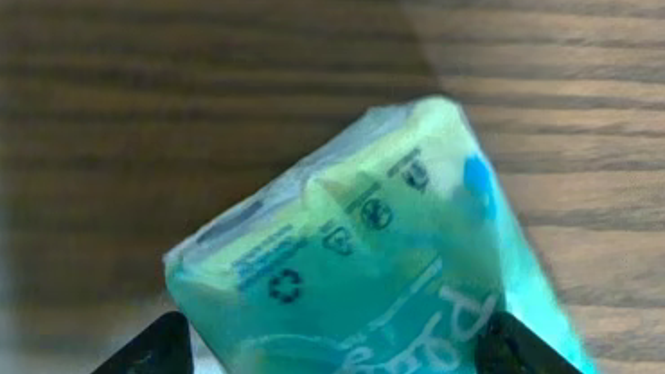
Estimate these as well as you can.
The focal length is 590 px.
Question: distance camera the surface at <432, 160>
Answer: 9.0 centimeters

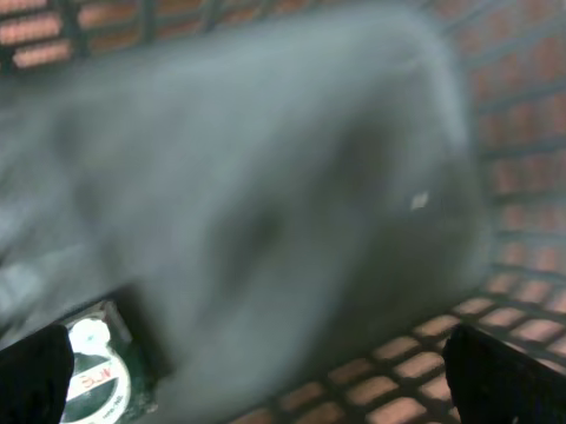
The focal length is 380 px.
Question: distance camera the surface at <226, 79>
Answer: 24.4 centimeters

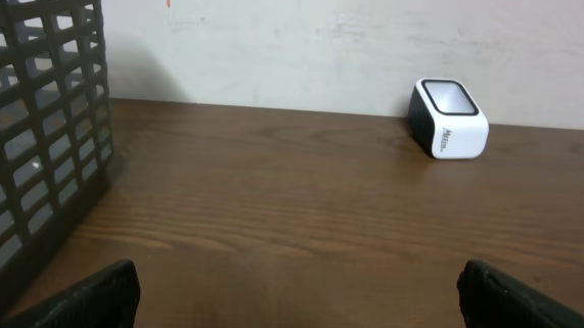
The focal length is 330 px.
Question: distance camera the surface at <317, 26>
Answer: 54.4 centimeters

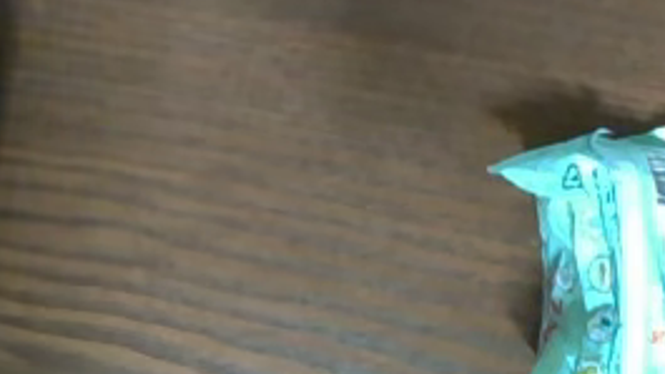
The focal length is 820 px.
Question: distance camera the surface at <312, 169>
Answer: 32.4 centimeters

